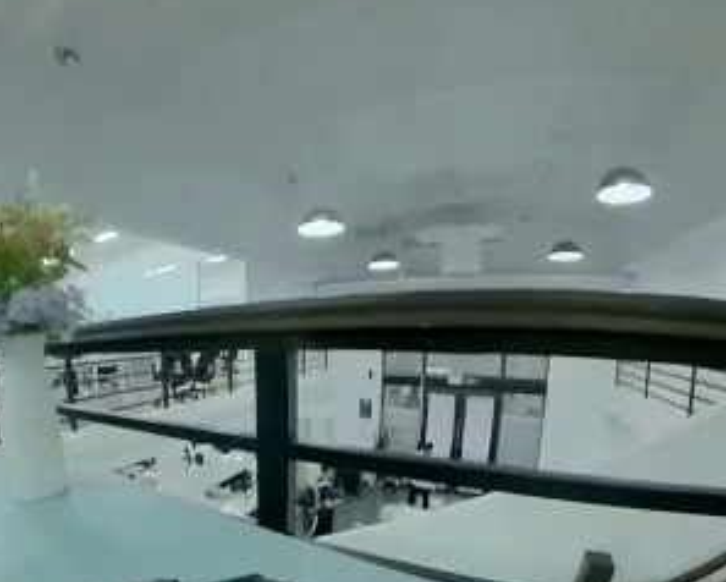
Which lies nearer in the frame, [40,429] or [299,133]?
[40,429]

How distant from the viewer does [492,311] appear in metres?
0.48

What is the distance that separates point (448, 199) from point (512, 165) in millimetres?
1169

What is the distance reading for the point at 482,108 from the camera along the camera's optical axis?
14.056 feet

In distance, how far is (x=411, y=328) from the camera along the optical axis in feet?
1.65

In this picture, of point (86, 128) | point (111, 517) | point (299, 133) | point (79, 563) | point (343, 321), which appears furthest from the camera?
point (299, 133)

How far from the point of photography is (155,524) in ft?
1.03

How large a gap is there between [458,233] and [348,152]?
2355mm

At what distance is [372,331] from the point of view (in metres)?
0.52

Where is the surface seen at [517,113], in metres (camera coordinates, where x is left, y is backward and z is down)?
(-1.755, -4.295, -1.967)

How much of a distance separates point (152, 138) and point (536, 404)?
732.2 cm

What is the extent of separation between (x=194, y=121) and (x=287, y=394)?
4104 mm

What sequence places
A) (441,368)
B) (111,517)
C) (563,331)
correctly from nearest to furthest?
(111,517), (563,331), (441,368)

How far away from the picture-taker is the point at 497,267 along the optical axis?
6.63m

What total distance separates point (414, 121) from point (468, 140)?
751mm

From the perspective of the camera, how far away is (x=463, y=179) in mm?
5566

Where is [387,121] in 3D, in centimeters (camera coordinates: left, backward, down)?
(-34.5, -444.3, -192.4)

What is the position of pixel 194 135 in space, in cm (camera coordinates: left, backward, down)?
(174.7, -395.1, -184.9)

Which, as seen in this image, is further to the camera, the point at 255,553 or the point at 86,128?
the point at 86,128

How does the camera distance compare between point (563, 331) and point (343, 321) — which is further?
point (343, 321)

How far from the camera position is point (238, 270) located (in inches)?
225.61

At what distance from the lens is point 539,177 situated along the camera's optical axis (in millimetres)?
5309

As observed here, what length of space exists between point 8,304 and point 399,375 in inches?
307.48
